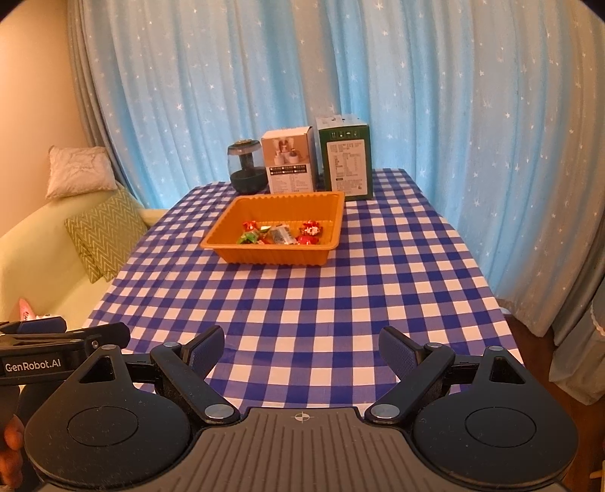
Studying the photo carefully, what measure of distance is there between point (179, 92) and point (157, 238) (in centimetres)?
76.4

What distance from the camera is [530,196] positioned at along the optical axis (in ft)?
2.646

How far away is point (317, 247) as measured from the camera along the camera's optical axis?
0.485m

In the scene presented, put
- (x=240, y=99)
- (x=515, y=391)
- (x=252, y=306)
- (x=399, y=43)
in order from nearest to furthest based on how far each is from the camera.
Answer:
(x=515, y=391)
(x=252, y=306)
(x=399, y=43)
(x=240, y=99)

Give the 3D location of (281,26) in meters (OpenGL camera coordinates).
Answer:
(-0.073, 0.869, -0.776)

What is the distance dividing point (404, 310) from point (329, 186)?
0.415 meters

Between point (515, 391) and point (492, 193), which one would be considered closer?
point (515, 391)

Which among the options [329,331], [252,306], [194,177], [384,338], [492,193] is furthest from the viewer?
[194,177]

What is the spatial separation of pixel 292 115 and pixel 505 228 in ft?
3.147

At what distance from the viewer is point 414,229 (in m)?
0.595

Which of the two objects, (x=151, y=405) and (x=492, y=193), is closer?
(x=151, y=405)

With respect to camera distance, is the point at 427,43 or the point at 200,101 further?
the point at 200,101

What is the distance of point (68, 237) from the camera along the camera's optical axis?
3.599ft

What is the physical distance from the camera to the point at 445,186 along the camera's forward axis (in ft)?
3.032

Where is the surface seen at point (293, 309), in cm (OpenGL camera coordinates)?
(-1.3, -7.6, -45.8)

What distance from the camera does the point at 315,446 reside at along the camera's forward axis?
4.7cm

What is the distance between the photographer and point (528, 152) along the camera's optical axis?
2.317 ft

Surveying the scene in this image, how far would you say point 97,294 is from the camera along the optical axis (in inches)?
43.37

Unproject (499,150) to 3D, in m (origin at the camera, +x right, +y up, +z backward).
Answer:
(0.676, 0.383, -0.738)

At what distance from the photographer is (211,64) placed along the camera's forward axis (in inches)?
35.61

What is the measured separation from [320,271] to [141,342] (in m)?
0.354

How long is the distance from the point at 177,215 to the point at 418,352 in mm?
883

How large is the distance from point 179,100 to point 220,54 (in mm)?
302
